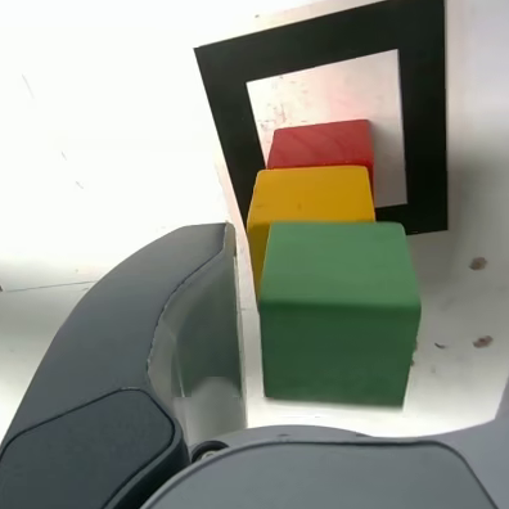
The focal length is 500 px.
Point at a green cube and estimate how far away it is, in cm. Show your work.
Location: (339, 305)
Edge pixels: (260, 314), (419, 314)
Apparent span = 419 - 260 = 159 px
Real span ~ 3.4 cm
Distance = focal length * real span / apparent span = 500 * 3.4 / 159 = 10.7 cm
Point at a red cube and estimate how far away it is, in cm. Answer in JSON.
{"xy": [330, 144], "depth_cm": 19.9}
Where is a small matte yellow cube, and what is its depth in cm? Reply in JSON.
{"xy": [305, 193], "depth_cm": 17.1}
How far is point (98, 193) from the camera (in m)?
0.256
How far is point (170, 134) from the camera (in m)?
0.231
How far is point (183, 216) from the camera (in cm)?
25.8
